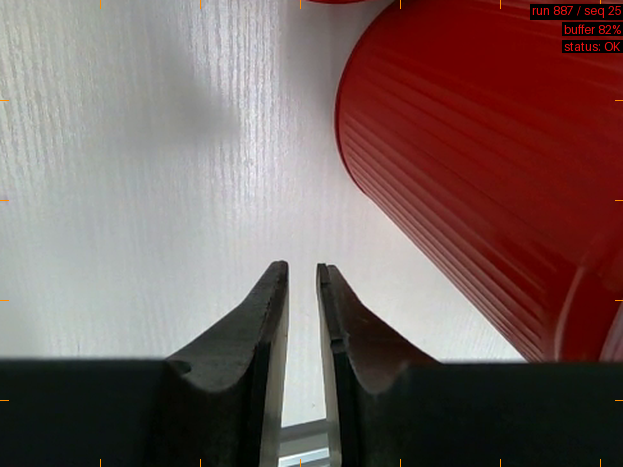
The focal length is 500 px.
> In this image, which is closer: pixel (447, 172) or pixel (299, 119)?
Pixel (447, 172).
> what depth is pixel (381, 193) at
Approx. 17.6 centimeters.
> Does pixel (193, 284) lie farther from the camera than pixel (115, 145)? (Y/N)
Y.
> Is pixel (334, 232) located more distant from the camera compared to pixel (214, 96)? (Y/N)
Y.
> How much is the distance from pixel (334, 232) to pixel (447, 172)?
Approx. 10.6 centimeters.
